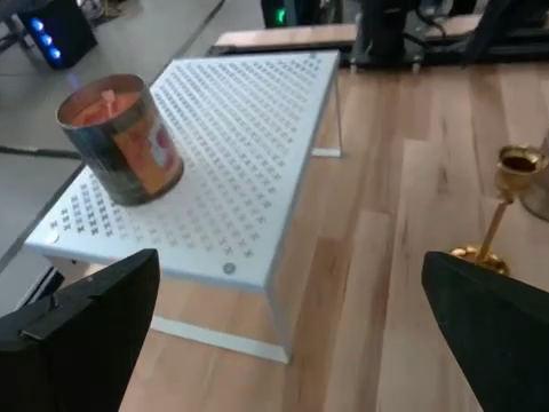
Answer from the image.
**If only the right half of the picture were blacked out, would the candle jar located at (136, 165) be mostly blacked out too?**
no

**Would a rightward sideways sweep of the gripper, in the camera's view, be the direction that could clip the candle jar?**
no

